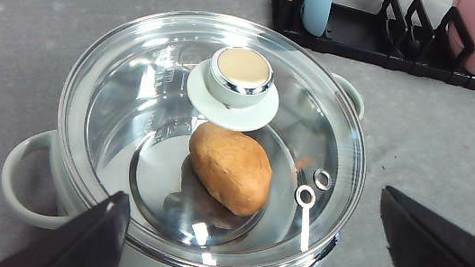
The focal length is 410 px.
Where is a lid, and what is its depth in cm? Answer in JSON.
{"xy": [128, 117], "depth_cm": 37.9}
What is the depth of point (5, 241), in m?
0.354
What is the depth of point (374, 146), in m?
0.555
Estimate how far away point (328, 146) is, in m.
0.375
